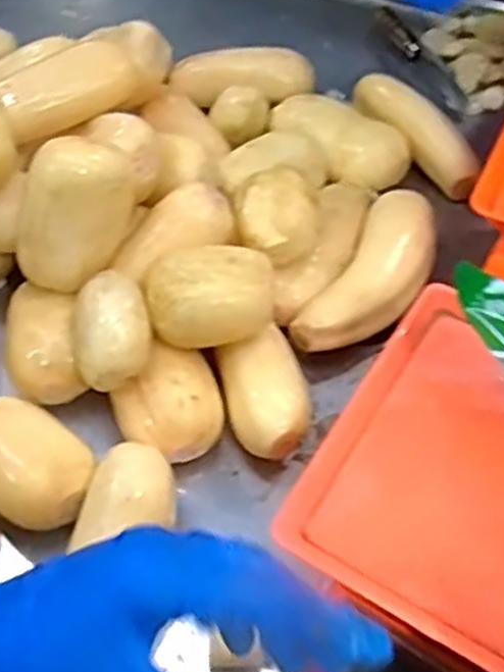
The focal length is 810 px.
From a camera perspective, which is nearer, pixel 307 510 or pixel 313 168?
pixel 307 510

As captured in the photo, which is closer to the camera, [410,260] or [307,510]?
[307,510]

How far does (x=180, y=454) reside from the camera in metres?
0.607

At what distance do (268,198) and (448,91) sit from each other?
354 mm

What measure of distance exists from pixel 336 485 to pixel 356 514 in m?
0.021

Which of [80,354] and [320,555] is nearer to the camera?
[320,555]

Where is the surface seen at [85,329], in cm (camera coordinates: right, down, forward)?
(-12.4, -0.5, 59.3)

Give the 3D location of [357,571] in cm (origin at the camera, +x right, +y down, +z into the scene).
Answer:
(5.9, 13.2, 46.5)

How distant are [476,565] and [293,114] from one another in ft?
1.691

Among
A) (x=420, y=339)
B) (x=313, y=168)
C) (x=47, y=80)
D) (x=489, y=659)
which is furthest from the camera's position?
(x=313, y=168)

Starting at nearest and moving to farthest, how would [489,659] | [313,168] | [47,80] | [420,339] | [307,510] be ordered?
[489,659] → [307,510] → [420,339] → [47,80] → [313,168]

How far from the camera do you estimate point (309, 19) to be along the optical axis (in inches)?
40.47

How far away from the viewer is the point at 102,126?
0.695 m

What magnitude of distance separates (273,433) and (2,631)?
315 mm

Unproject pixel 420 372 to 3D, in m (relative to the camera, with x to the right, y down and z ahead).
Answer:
(0.113, 0.024, 0.552)

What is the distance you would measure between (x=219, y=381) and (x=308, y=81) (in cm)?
42.2

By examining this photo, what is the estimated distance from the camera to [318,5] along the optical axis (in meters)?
1.028

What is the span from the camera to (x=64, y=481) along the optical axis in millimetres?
570

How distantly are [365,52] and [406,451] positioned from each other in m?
0.637

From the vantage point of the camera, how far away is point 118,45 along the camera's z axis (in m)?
0.746

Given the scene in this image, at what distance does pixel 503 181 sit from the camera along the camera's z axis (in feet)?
2.181

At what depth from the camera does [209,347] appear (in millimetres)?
641

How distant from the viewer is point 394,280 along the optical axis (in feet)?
2.255
